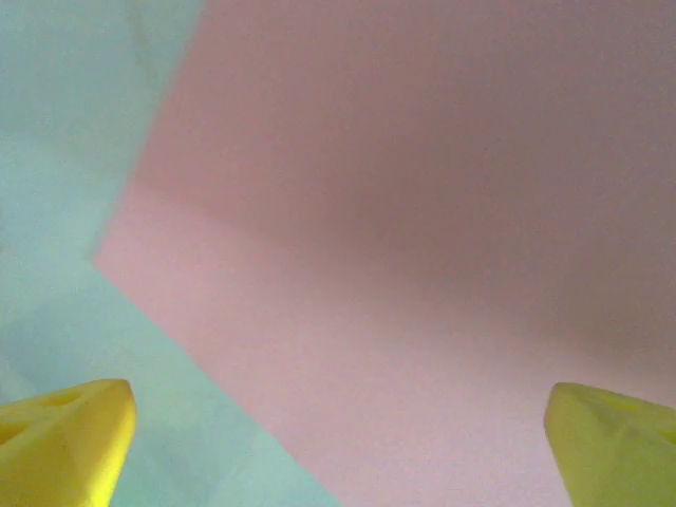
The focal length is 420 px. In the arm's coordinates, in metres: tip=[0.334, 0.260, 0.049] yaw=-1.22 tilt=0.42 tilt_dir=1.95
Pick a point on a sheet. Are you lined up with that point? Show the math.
Sheet: pixel (423, 265)
Where the gripper would land: (390, 317)
Error right in the image ≈ 0.008 m
Error up in the image ≈ 0.018 m
Image right, in the arm's axes = (cos(yaw), sin(yaw)) = (cos(-1.22), sin(-1.22)) = (0.344, -0.939)
Image up, in the arm's axes = (-sin(yaw), cos(yaw)) = (0.939, 0.344)
Move = error right * image right + error up * image up = 0.008 * (0.344, -0.939) + 0.018 * (0.939, 0.344) = (0.020, -0.001) m
Target = tip + move = (0.334, 0.260) + (0.020, -0.001) = (0.354, 0.259) m
Distance to move = sqrt(0.020^2 + (-0.001)^2) = 0.02002 m
Lined up (within 0.02 m)? 0.02002 >= 0.02, so no
